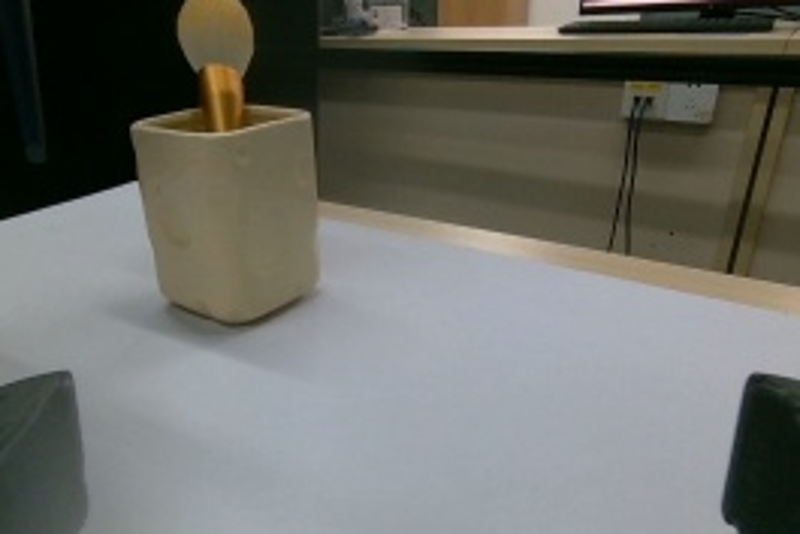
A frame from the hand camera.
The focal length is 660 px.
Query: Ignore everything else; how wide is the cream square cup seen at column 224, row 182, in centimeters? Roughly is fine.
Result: It measures about 10cm.
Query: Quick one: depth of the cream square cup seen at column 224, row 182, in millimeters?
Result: Somewhere near 332mm.
